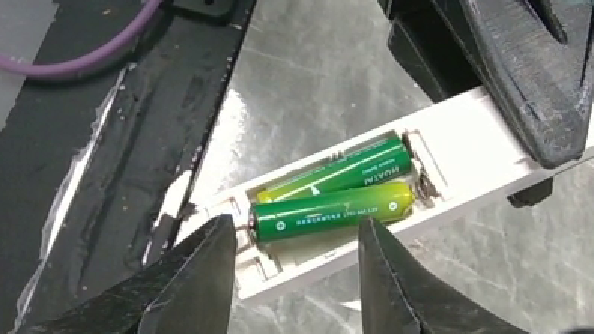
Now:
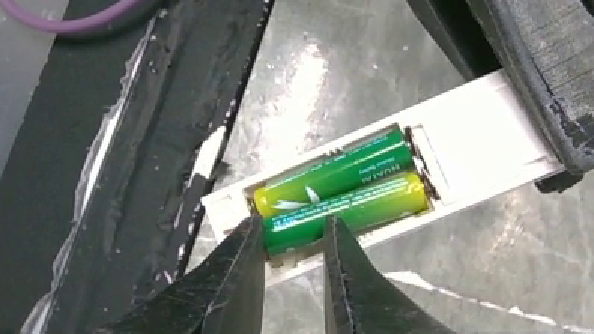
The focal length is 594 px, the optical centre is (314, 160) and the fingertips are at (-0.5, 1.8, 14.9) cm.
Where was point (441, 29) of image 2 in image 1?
[420, 62]
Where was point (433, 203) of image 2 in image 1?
[433, 200]
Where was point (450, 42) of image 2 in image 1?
[428, 72]
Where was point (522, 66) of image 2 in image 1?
[499, 75]
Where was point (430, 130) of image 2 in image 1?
[426, 135]
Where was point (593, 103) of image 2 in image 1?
[560, 108]
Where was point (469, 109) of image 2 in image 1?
[457, 116]
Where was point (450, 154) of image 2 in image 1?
[445, 156]
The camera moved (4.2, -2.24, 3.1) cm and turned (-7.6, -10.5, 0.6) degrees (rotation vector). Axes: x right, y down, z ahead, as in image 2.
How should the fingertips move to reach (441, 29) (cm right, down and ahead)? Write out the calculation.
Match in image 1: (420, 62)
Lens distortion: small
Without the rotation = (420, 62) rotated by (7.6, 10.5, -0.6) degrees = (542, -31)
Disparity in x = 542 - 441 = 101 px
Pixels from centre = 542 - 314 = 228 px
Depth = (focal length × move right - pixels from centre × move ahead) / disparity = (594 × 4.2 - 228 × 3.1) / 101 = (2494.8 - 706.8) / 101 = 1788 / 101 = 17.7 cm
Right of the camera = (x - centre x) × depth / focal length = (441 - 314) × 17.7 / 594 = 3.8 cm
Down from the camera = (y - centre y) × depth / focal length = (29 - 160) × 17.7 / 594 = -3.9 cm
Offset = (right, down, depth) - fingertips = (3.8, -3.9, 17.7) - (-0.5, 1.8, 14.9) = (4.3, -5.7, 2.8) cm
Between the fingers? no
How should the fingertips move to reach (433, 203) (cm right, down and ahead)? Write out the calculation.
Match in image 1: (433, 200)
Lens distortion: small
Without the rotation = (433, 200) rotated by (7.6, 10.5, -0.6) degrees = (552, 119)
Disparity in x = 552 - 433 = 119 px
Pixels from centre = 552 - 314 = 238 px
Depth = (focal length × move right - pixels from centre × move ahead) / disparity = (594 × 4.2 - 238 × 3.1) / 119 = (2494.8 - 737.8) / 119 = 1757 / 119 = 14.8 cm
Right of the camera = (x - centre x) × depth / focal length = (433 - 314) × 14.8 / 594 = 3.0 cm
Down from the camera = (y - centre y) × depth / focal length = (203 - 160) × 14.8 / 594 = 1.1 cm
Offset = (right, down, depth) - fingertips = (3.0, 1.1, 14.8) - (-0.5, 1.8, 14.9) = (3.5, -0.7, -0.1) cm
Between the fingers? maybe
